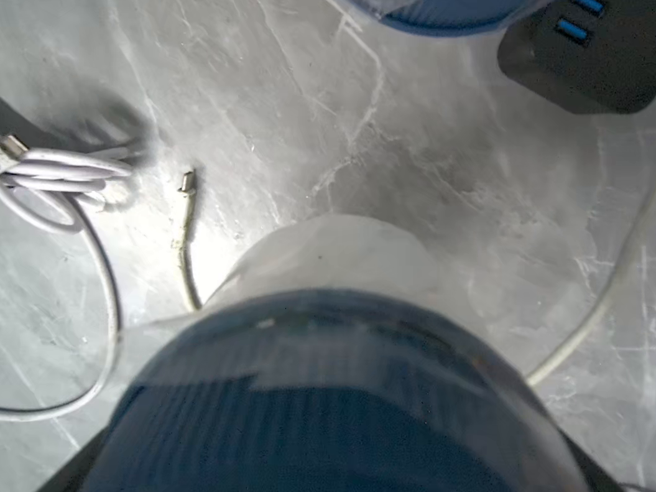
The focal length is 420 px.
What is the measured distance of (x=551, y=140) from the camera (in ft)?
0.588

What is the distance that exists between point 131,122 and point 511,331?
19.8cm

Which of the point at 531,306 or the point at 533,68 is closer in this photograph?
the point at 533,68

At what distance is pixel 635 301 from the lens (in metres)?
0.199

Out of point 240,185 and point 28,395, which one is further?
point 28,395

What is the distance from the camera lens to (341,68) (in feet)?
0.567

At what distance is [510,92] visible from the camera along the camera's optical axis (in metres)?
0.174

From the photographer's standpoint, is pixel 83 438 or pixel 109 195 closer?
pixel 109 195

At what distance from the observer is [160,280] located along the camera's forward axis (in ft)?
0.665

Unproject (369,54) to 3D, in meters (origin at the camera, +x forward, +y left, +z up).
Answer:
(0.171, -0.017, 0.075)

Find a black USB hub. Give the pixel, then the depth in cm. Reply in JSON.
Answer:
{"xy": [637, 9], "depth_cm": 13.7}

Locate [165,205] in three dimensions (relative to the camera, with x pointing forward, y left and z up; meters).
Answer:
(0.192, 0.076, 0.018)

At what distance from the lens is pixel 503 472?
67 mm

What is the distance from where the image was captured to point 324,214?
19.1cm

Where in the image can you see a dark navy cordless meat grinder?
(334, 430)

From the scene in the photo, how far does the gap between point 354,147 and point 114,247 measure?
4.83 inches

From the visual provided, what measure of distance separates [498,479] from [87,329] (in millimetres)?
207

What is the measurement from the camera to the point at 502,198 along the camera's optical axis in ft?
0.613

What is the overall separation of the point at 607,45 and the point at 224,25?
0.143m
